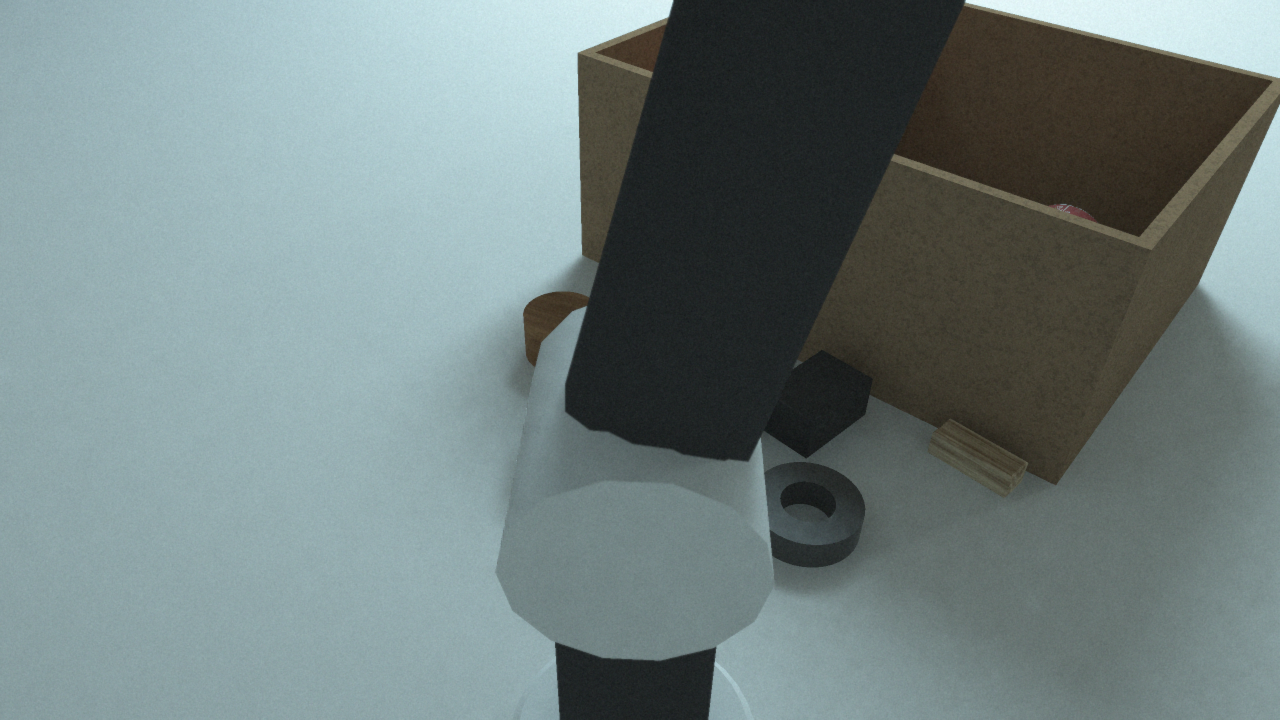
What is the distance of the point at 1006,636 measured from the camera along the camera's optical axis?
50.5 centimetres

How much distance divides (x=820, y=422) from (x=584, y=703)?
0.930 ft

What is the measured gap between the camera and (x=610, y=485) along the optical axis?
0.263 metres

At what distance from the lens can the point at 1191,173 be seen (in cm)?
73.1

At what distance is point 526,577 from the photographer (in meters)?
0.288

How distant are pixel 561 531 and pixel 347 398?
0.410 m

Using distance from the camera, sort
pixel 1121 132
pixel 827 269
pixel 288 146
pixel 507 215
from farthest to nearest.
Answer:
pixel 288 146 > pixel 507 215 > pixel 1121 132 > pixel 827 269

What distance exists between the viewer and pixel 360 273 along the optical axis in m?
0.766

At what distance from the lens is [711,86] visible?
21.4cm

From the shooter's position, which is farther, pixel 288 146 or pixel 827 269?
pixel 288 146

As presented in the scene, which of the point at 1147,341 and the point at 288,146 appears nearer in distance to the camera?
the point at 1147,341

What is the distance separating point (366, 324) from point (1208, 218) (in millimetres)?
586

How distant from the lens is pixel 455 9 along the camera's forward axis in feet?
4.141

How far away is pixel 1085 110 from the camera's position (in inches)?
29.94

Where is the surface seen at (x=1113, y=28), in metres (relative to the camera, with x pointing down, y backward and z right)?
(-0.431, -1.249, 0.616)

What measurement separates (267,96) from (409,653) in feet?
2.459

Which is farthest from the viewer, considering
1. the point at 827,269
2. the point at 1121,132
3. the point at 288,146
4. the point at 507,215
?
the point at 288,146

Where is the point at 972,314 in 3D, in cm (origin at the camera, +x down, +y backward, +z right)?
(-2.7, -57.5, 19.9)

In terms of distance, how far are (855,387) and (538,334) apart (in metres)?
0.214

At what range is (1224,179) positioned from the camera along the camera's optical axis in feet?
1.998

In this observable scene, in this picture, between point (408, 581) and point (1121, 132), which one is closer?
point (408, 581)

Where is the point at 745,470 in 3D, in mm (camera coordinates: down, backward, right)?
(33, -288, 32)

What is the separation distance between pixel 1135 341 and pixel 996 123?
11.17 inches
